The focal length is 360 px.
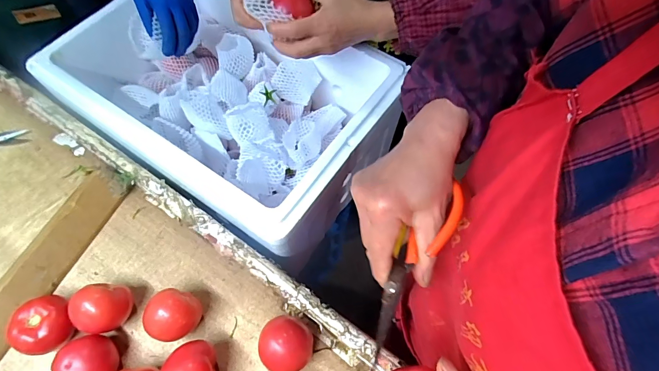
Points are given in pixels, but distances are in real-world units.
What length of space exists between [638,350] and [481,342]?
0.338 feet

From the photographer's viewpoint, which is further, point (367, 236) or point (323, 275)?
point (323, 275)

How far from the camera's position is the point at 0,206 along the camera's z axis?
53.5 cm

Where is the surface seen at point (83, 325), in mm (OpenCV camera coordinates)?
(-289, 165, 415)

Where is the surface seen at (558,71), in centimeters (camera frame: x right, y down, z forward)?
(14.7, -7.3, 23.5)

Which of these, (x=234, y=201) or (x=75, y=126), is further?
(x=75, y=126)

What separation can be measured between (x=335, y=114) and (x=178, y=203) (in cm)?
32.4

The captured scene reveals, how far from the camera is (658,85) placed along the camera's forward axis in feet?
0.635

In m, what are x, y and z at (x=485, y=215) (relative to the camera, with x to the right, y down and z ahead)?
(0.115, 0.022, 0.265)

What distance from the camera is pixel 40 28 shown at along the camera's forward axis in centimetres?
62.6

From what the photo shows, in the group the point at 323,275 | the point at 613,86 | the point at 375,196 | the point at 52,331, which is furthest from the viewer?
the point at 323,275

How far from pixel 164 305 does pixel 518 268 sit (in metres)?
0.381

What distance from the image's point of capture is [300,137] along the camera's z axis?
0.571 meters

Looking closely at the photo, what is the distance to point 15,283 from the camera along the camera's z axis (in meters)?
0.443

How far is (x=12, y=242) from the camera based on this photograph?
51.5 centimetres

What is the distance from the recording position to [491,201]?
262mm

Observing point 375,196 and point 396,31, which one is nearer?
point 375,196

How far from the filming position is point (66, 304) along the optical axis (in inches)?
17.11

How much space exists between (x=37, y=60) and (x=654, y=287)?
787 mm

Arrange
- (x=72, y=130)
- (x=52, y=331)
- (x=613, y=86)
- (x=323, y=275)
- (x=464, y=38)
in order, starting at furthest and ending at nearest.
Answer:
(x=323, y=275) → (x=72, y=130) → (x=52, y=331) → (x=464, y=38) → (x=613, y=86)

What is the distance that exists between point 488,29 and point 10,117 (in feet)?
2.483

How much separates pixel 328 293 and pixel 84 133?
2.838 ft

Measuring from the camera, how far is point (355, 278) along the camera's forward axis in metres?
1.219
